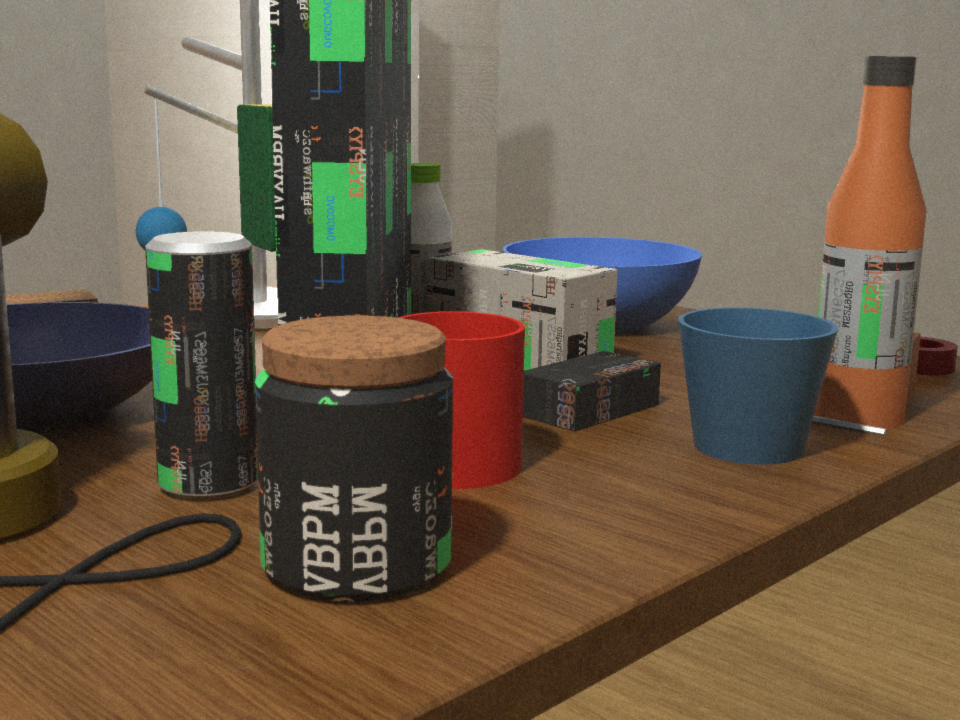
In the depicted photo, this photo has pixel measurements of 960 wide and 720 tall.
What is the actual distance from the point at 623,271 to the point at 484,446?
36.3 centimetres

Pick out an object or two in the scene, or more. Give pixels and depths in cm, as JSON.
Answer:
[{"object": "box", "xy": [533, 296], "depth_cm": 84.6}, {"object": "cup", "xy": [754, 380], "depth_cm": 66.3}]

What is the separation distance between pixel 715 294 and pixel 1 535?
3240 millimetres

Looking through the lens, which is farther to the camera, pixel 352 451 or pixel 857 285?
pixel 857 285

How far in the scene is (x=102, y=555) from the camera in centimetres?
53.5

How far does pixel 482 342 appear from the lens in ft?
2.033

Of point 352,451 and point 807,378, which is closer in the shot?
point 352,451

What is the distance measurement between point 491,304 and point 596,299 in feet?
0.256

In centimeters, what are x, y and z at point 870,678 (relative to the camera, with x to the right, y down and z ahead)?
(67.7, 55.2, 204.8)

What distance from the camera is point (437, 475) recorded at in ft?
1.649

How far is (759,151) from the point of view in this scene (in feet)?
11.609

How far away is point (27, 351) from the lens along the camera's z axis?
0.830m

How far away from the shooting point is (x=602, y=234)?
357.4cm

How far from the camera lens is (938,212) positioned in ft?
11.847

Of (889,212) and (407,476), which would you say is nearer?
(407,476)

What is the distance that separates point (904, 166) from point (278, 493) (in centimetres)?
45.1

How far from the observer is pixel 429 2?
6.812 ft

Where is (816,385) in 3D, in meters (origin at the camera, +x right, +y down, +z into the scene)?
(0.193, 0.015, 0.678)
